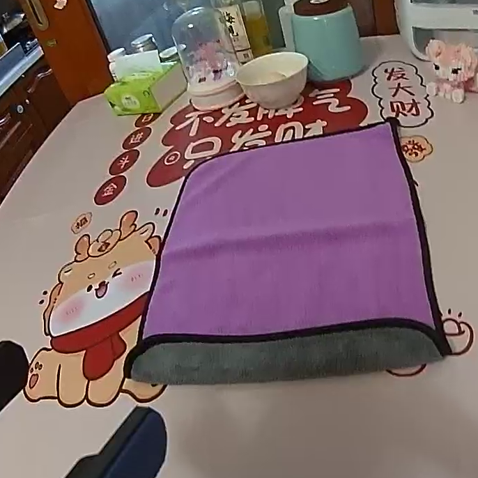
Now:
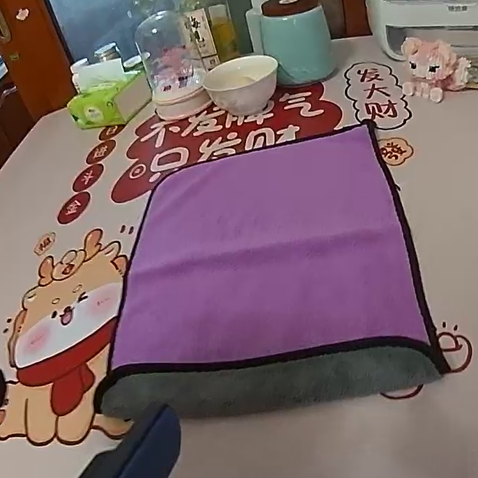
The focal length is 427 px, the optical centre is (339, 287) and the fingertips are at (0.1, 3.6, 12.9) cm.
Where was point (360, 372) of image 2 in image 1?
[369, 350]
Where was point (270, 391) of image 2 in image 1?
[286, 363]
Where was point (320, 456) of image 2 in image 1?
[330, 423]
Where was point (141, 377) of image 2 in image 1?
[169, 346]
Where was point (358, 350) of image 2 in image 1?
[368, 329]
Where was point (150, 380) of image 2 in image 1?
[178, 350]
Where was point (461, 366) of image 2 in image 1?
[463, 350]
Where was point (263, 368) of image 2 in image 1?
[281, 343]
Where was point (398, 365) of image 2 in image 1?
[404, 345]
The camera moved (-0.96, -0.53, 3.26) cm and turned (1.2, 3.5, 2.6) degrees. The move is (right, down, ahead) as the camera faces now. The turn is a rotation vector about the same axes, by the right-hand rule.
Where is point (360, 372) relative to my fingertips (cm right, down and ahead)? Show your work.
In image 1: (369, 350)
Lens distortion: small
Without the rotation = (369, 350) rotated by (-1.2, -3.5, -2.6) degrees = (346, 358)
Disparity in x = 346 - 360 = -14 px
Pixels from centre = 346 - 339 = 7 px
Depth = (focal length * move right - pixels from centre * move ahead) / disparity = (427 * (-0.96) - 7 * 3.26) / (-14) = (-409.92 - 22.82) / (-14) = -432.74 / (-14) = 30.9 cm
Right of the camera = (x - centre x) * depth / focal length = (360 - 339) * 30.9 / 427 = 1.5 cm
Down from the camera = (y - centre y) * depth / focal length = (372 - 287) * 30.9 / 427 = 6.2 cm
From the fingertips = (right, down, depth) - fingertips = (1.5, 6.2, 30.9) - (0.1, 3.6, 12.9) = (1.4, 2.6, 18.0) cm
Between the fingers? no
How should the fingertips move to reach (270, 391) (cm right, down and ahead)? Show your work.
In image 1: (286, 363)
Lens distortion: too large to triangulate
Depth by eye: about 31.6 cm
Right of the camera: about -5.3 cm
Down from the camera: about 7.9 cm
From the fingertips = (right, down, depth) - fingertips = (-5.3, 7.9, 31.6) - (0.1, 3.6, 12.9) = (-5.4, 4.3, 18.7) cm
Between the fingers? no
